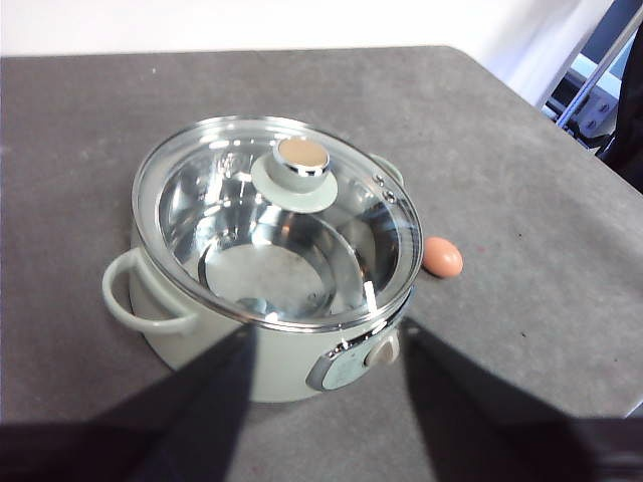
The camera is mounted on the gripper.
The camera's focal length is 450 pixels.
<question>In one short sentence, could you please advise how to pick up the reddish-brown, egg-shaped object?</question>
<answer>Please grip it gently around its sides, as it may be fragile.</answer>
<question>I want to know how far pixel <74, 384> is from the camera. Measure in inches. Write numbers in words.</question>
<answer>fifteen inches</answer>
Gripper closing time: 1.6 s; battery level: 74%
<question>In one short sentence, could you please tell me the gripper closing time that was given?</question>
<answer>The gripper closing time is 1.6 s.</answer>
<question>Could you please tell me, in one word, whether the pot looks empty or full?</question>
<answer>Empty</answer>
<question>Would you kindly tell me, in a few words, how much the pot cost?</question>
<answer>Sorry, the photo can't show that.</answer>
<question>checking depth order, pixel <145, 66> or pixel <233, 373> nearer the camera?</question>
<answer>pixel <233, 373></answer>
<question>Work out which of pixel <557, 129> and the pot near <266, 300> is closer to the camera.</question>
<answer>the pot near <266, 300></answer>
